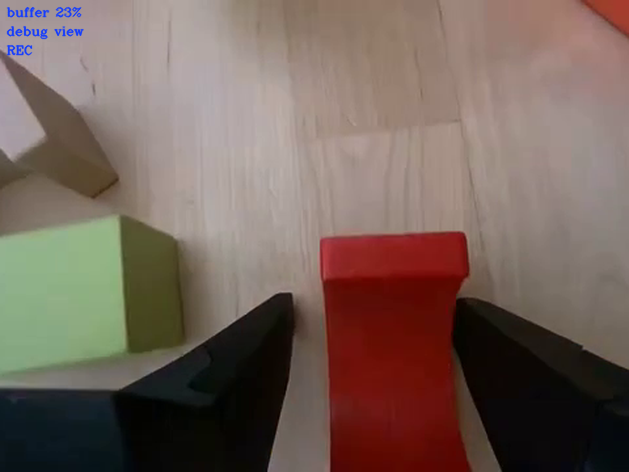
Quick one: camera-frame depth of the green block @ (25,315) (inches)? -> 3.4 in
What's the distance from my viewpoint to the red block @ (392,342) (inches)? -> 3.7 in
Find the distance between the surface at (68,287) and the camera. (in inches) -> 3.5 in
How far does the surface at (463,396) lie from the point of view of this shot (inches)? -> 4.0 in
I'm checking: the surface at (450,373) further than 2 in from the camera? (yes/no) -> yes
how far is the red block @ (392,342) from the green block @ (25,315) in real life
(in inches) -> 3.1 in
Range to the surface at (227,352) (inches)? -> 2.8 in
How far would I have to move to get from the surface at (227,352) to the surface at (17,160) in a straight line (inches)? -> 2.7 in
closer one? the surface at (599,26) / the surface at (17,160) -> the surface at (17,160)
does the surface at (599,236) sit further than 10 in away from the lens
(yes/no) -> no
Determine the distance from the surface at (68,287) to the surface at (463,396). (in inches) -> 3.7 in
